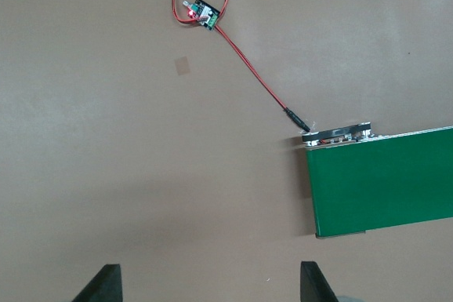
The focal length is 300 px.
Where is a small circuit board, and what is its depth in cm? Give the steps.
Position in the image: (201, 9)
Endpoints: (188, 3), (216, 21)
Size in pixels = sqrt((216 - 188)^2 + (21 - 3)^2) = 33 px
Physical size ≈ 5.9 cm
Depth = focal length * physical size / size in pixels = 300 * 5.9 / 33 = 53.6 cm
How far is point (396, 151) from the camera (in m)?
0.485
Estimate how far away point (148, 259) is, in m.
0.594
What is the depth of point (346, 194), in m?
0.498
